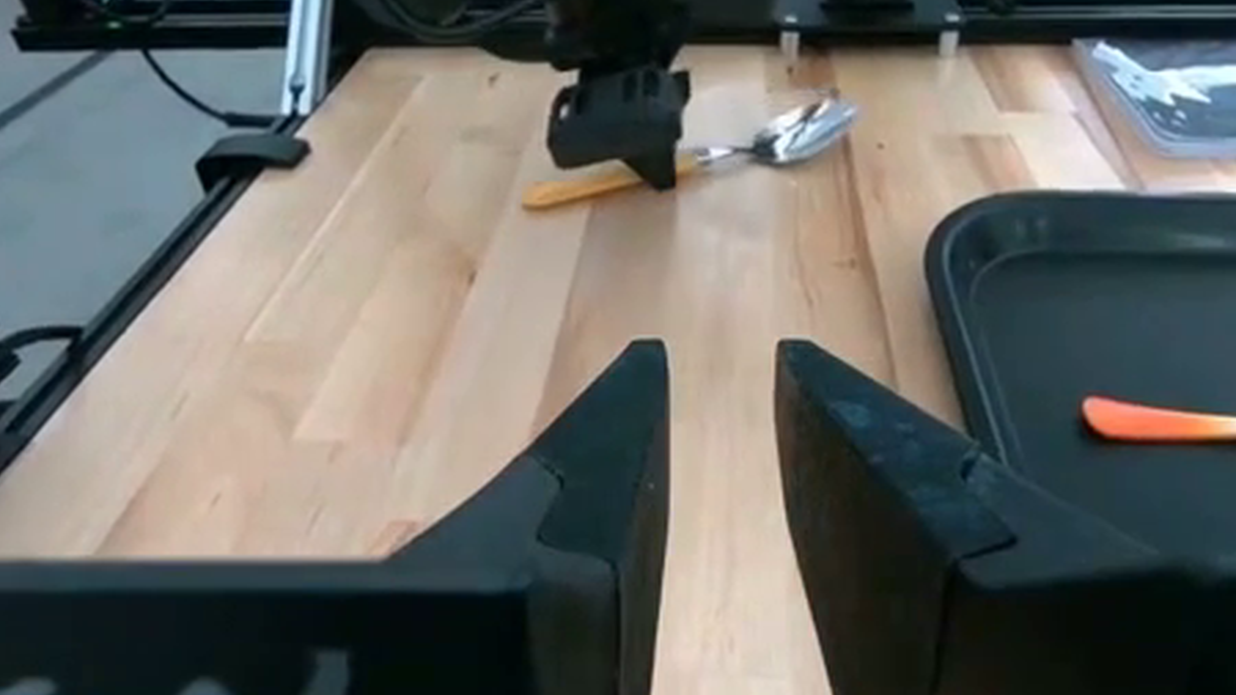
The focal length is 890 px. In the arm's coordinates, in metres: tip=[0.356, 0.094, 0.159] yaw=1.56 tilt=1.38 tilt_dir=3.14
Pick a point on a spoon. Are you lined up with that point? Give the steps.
Spoon: at (811, 133)
Going straight down, the gripper lands: below the image
Offset right in the image ≈ 0.074 m
Offset up in the image ≈ 0.369 m
Image right, in the arm's axes = (cos(yaw), sin(yaw)) = (cos(1.56), sin(1.56)) = (0.011, 1.000)
Image up, in the arm's axes = (-sin(yaw), cos(yaw)) = (-1.000, 0.011)
Move = offset right × image right + offset up × image up = 0.074 × (0.011, 1.000) + 0.369 × (-1.000, 0.011) = (-0.368, 0.078) m
Target = tip + move = (0.356, 0.094) + (-0.368, 0.078) = (-0.012, 0.172) m
Distance to move = √((-0.368)² + 0.078²) = 0.376 m
Lined up (within 0.02 m)? 0.376 ≥ 0.02, so no
